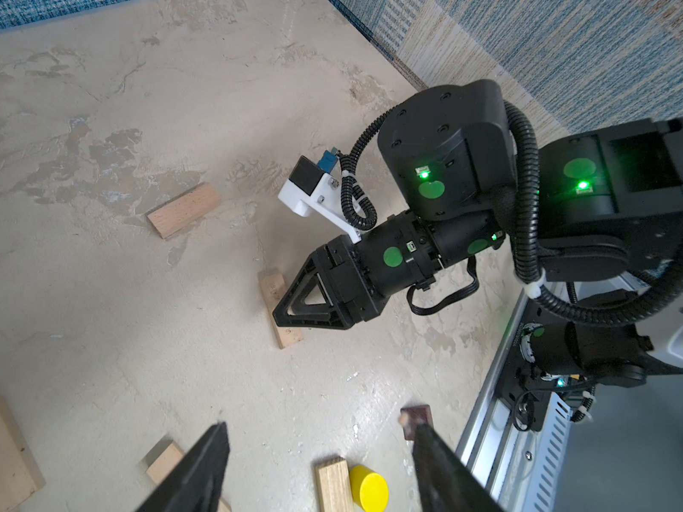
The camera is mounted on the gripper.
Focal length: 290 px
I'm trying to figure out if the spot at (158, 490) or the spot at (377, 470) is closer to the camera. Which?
spot at (158, 490)
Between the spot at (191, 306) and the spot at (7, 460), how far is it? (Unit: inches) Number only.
6.3
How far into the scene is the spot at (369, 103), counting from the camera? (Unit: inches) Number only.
20.0
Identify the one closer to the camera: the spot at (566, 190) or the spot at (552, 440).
spot at (566, 190)
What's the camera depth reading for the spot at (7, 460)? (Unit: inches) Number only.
7.8
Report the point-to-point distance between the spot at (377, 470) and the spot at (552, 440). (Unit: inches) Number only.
10.2
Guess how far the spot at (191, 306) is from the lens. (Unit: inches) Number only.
11.5
